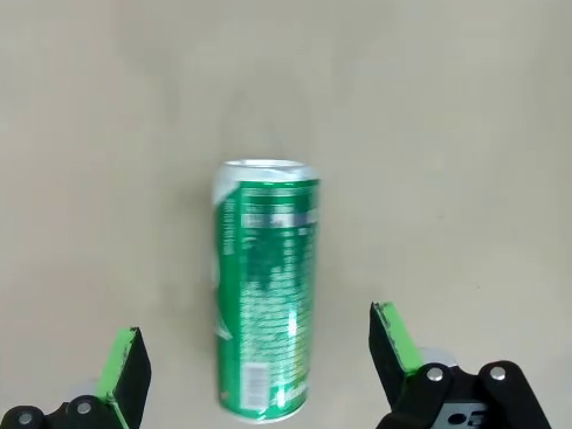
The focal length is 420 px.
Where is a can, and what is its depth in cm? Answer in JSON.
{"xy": [264, 199], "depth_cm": 18.8}
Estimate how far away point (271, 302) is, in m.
0.193
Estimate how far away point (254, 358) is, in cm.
20.0
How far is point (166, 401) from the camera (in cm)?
25.4
